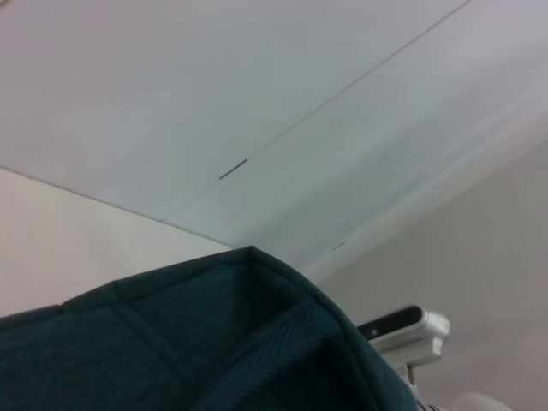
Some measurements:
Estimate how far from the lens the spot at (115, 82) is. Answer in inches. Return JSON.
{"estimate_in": 16.9}
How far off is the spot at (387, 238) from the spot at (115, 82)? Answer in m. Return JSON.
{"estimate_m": 1.237}
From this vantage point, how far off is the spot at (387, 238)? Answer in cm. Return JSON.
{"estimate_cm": 155.3}
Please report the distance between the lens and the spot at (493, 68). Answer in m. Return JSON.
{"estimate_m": 0.821}
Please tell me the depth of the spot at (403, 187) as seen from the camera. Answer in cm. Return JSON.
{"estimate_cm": 115.9}
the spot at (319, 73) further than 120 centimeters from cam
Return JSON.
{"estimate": false}
